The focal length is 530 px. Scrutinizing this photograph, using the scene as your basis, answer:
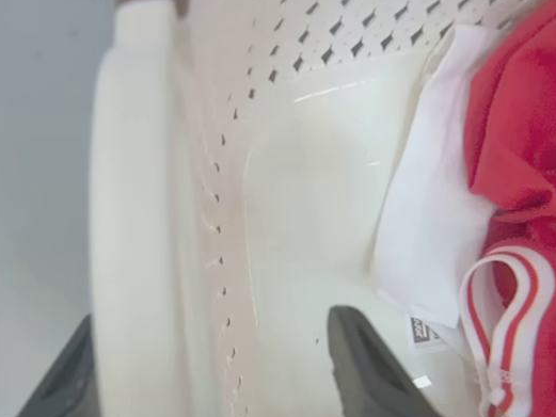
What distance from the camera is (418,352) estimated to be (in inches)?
8.82

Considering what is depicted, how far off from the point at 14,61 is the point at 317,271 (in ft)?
0.499

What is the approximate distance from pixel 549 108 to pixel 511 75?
0.019 m

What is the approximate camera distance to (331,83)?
219 mm

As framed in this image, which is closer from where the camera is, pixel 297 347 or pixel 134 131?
pixel 134 131

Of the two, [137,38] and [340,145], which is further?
[340,145]

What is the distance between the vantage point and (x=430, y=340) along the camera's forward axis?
8.87 inches

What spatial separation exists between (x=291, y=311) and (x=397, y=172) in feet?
0.237

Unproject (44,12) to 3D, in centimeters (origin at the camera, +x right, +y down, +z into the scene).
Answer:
(-9.6, -8.1, 21.1)

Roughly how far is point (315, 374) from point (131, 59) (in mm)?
177

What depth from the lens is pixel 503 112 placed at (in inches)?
8.05

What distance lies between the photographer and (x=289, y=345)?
8.47 inches

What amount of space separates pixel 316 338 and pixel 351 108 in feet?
0.319

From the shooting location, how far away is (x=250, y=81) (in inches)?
7.53

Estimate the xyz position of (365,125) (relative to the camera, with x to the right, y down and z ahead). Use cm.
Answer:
(3.6, -3.4, 22.4)

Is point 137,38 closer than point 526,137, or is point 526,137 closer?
point 137,38

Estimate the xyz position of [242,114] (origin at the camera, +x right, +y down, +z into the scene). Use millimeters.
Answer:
(-14, -35, 201)

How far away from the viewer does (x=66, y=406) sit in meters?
0.073

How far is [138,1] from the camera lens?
7.1 centimetres

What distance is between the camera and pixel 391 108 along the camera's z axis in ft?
0.737

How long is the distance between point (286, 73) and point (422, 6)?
5.3 cm
